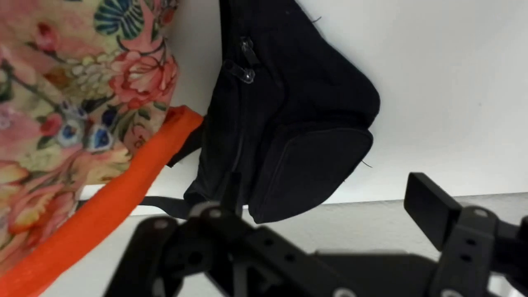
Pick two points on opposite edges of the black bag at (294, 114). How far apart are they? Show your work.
Physical span ≈ 16.0 cm
Edges: (212, 99), (367, 128)
Apparent span = sqrt((367 - 212)^2 + (128 - 99)^2) = 158 px
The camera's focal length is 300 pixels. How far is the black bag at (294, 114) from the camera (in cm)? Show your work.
Distance from the camera = focal length * physical span / apparent span = 300 * 16.0 / 158 = 30.4 cm
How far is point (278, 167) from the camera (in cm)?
31.8
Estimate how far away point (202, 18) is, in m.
0.273
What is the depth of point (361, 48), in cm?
26.4
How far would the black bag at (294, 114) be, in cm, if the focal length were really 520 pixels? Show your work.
Distance from the camera = focal length * physical span / apparent span = 520 * 16.0 / 158 = 52.7 cm
